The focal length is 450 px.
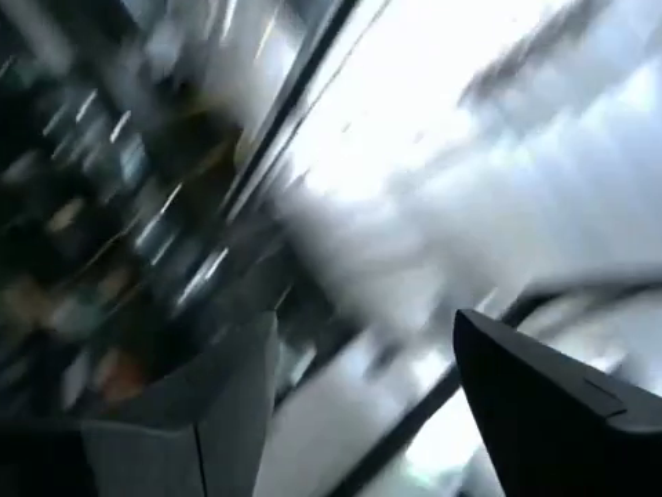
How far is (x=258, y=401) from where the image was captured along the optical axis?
8.5 cm

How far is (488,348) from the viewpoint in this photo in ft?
0.29

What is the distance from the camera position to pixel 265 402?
0.09 meters

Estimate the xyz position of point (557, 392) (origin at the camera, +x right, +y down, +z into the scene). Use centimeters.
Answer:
(3.4, 2.1, 6.6)

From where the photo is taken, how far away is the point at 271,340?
9.3 cm

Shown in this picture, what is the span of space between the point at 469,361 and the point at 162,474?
0.223 ft

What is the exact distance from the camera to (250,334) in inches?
3.56

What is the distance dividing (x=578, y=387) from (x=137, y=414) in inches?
2.48

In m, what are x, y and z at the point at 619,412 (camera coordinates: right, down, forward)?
(0.038, 0.022, 0.059)

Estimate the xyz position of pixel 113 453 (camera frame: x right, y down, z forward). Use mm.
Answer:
(-20, 18, 39)

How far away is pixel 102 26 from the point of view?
2192 mm

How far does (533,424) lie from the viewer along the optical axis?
73mm

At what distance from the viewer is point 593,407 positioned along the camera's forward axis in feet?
0.20

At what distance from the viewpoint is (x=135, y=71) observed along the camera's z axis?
7.018ft
